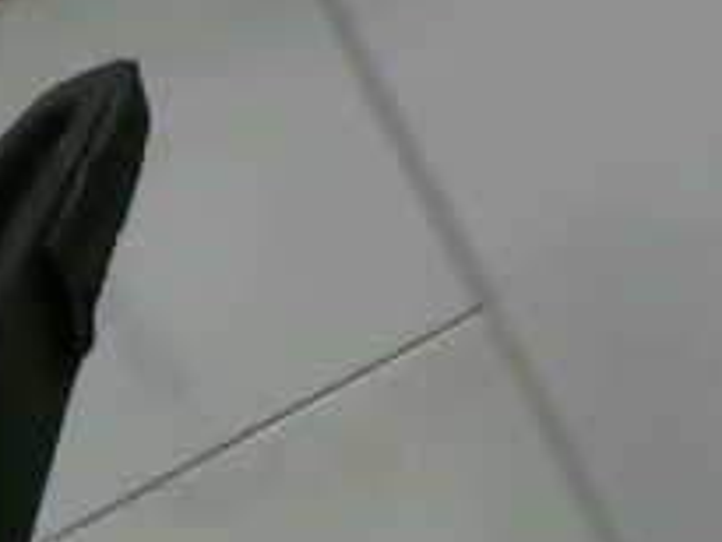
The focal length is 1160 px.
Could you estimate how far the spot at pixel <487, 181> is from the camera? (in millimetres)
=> 509
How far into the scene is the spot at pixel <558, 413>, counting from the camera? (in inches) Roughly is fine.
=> 22
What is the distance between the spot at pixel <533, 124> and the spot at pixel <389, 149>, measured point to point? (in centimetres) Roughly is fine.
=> 6
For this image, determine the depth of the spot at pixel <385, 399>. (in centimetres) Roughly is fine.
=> 54
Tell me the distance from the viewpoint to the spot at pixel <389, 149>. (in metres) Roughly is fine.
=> 0.50
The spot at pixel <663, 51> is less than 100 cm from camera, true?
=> yes
